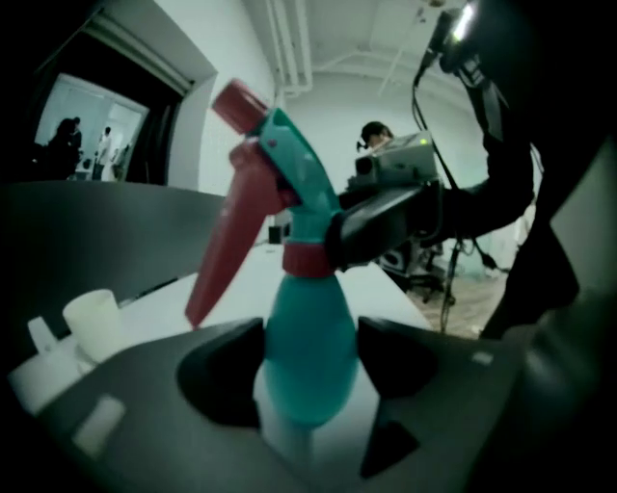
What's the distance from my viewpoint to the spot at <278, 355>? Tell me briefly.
I'd estimate 2.7 inches.
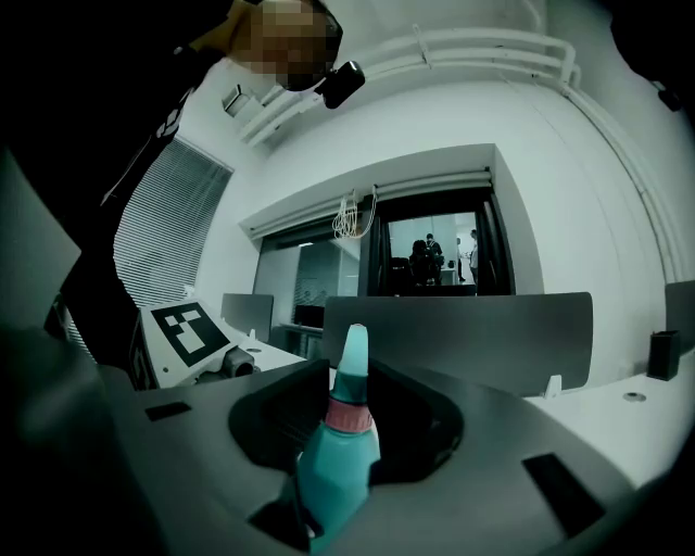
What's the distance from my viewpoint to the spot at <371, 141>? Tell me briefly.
I'd estimate 33.6 inches.
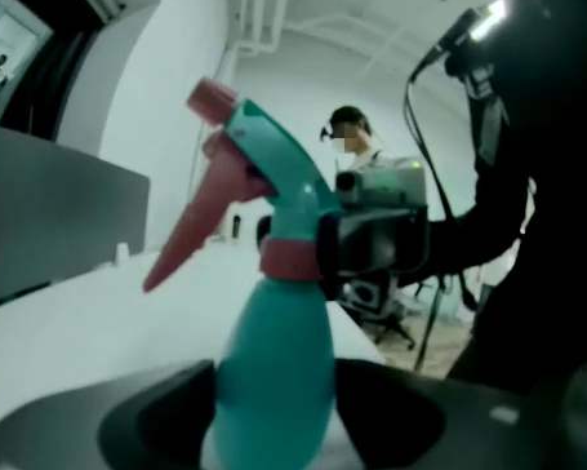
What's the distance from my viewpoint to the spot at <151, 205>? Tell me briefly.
I'd estimate 34.1 inches.
